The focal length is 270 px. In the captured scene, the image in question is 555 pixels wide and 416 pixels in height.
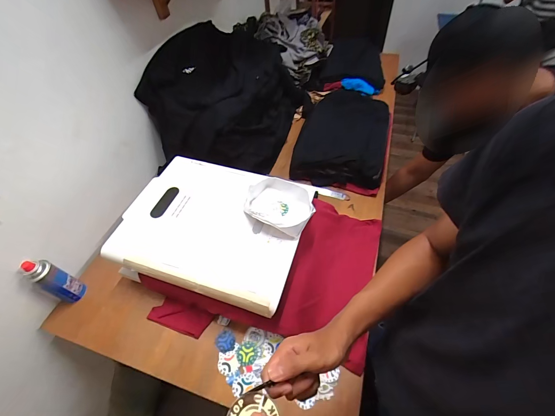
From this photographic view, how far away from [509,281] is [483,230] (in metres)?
0.059

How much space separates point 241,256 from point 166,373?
1.133 feet

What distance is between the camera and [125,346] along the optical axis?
0.722 metres

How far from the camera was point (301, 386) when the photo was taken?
0.343 m

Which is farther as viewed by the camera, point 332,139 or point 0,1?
point 332,139

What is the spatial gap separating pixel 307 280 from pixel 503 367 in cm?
51.3

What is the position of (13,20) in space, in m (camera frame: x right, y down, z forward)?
(-0.669, -0.475, 0.685)

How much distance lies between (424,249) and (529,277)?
0.738 ft

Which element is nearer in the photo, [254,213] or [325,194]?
[254,213]

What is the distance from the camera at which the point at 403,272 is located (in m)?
0.436

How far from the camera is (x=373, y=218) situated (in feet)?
3.231

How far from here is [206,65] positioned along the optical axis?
3.071 feet

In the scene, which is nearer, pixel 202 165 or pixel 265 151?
pixel 202 165

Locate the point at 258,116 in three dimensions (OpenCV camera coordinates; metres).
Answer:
(-0.081, -0.395, 1.164)

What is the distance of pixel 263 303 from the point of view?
0.635m

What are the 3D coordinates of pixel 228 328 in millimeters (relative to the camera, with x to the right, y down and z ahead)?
(-138, 335, 752)

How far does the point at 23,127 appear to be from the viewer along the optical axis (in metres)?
0.797

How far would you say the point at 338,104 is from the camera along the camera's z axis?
1353mm

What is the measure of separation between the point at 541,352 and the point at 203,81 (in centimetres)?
110.1

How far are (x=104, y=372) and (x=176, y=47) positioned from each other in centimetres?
123.9

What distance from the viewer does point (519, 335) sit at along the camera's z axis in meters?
0.236

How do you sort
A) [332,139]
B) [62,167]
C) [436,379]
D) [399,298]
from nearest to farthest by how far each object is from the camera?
[436,379]
[399,298]
[62,167]
[332,139]

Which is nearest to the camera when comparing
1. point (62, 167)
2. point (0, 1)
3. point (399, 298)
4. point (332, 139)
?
point (399, 298)
